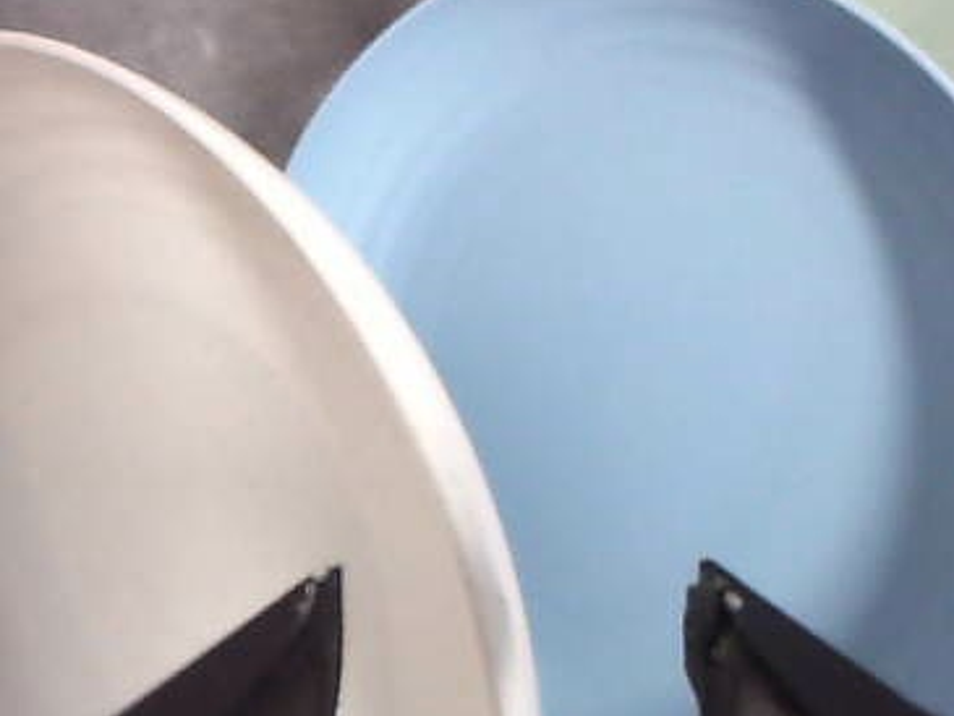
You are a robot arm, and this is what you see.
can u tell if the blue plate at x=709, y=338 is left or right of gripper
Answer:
Right.
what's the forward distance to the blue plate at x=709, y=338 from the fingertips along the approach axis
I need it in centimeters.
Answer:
13.9 cm.
